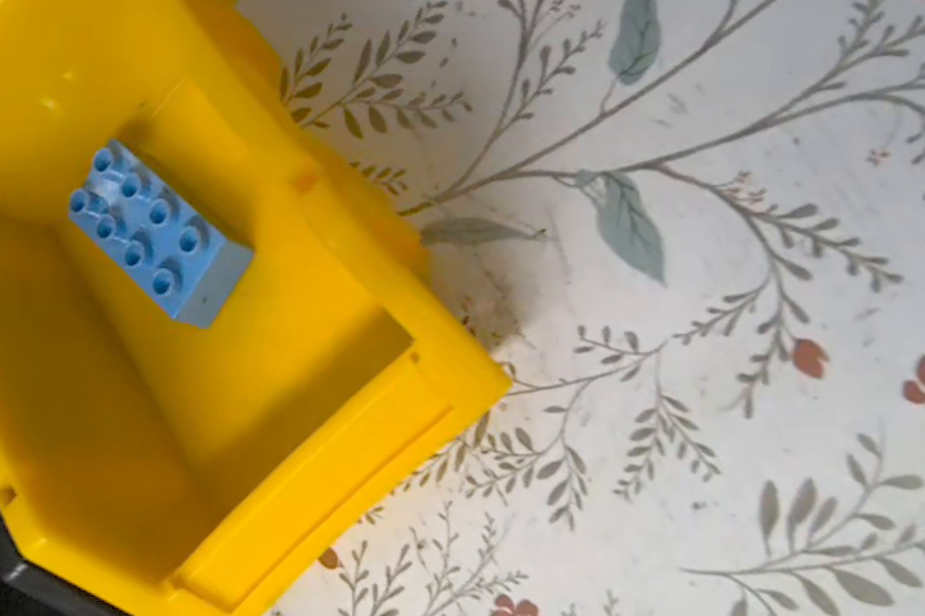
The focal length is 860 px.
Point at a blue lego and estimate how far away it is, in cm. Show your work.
Position in the image: (137, 218)
Edges: (84, 180), (228, 297)
Apparent size = sqrt((228 - 84)^2 + (297 - 180)^2) = 186 px
Real size: about 6.8 cm
Distance = focal length * real size / apparent size = 860 * 6.8 / 186 = 31.4 cm
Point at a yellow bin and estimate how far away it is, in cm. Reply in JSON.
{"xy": [179, 452], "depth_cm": 29.6}
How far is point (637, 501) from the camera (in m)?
0.24
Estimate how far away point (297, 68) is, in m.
0.30
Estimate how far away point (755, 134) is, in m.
0.24
